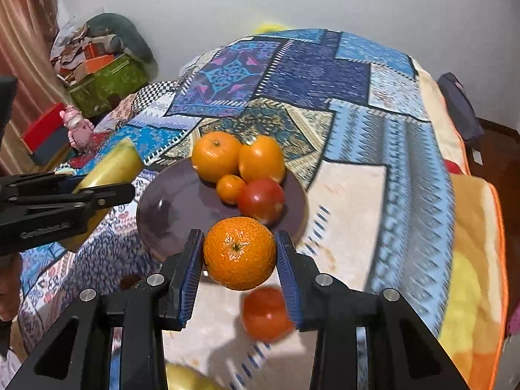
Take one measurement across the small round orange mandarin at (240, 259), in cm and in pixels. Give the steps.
Actual span ~ 3.8 cm
Edge pixels: (240, 216), (240, 291)
Span in the image = 291 - 216 = 75 px
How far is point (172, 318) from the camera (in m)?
0.06
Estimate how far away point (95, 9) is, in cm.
116.6
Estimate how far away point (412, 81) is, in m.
0.35
